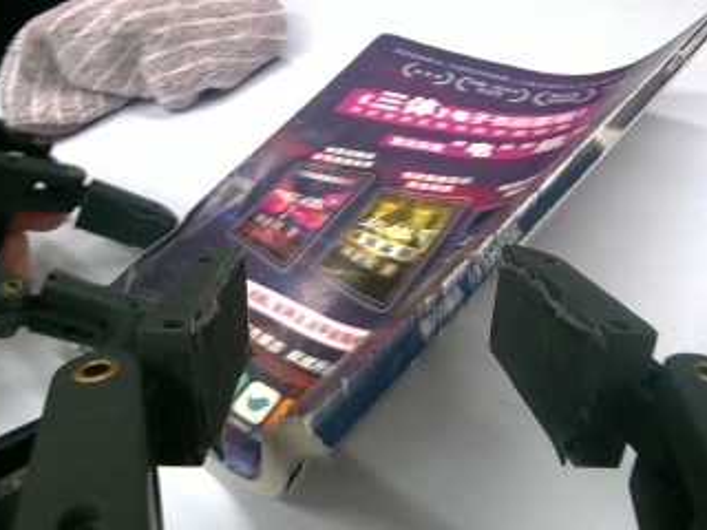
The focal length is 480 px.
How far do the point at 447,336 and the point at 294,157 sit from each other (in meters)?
0.128

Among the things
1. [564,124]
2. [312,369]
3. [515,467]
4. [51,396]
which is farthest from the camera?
[564,124]

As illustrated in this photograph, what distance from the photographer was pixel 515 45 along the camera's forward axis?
12.59 inches

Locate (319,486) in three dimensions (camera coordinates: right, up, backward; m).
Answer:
(-0.010, -0.065, -0.141)

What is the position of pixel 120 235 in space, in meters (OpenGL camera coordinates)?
(-0.105, 0.014, -0.212)

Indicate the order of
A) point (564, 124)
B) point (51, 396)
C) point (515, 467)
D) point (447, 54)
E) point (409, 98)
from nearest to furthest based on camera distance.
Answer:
point (51, 396)
point (515, 467)
point (564, 124)
point (409, 98)
point (447, 54)

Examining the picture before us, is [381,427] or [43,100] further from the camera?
[43,100]

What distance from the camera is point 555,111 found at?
0.248 meters

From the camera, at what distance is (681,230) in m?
0.195

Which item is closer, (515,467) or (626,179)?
(515,467)

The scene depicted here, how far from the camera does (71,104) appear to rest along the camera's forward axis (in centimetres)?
30.5

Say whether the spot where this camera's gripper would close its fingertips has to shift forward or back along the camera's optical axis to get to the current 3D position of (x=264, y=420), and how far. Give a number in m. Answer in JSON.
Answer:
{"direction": "forward", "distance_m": 0.041}

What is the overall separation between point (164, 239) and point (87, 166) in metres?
0.112

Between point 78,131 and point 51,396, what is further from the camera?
point 78,131

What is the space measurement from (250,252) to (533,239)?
11.8 cm

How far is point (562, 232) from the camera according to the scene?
20.1 centimetres

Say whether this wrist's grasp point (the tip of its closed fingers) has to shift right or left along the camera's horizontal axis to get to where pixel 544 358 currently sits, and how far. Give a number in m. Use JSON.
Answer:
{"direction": "right", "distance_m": 0.031}

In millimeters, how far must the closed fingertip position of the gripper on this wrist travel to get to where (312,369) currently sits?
61

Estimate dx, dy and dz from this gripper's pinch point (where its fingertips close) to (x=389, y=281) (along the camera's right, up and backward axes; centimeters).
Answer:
(1.0, 0.0, -7.3)

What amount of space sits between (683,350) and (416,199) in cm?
11.2

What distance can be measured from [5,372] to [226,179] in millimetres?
128

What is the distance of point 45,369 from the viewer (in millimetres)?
185

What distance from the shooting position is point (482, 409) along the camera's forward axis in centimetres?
15.1

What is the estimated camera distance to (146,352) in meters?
0.071

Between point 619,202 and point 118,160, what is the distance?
27.0cm

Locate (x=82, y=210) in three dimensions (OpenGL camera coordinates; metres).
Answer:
(-0.118, 0.024, -0.202)

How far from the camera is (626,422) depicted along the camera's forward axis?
76mm
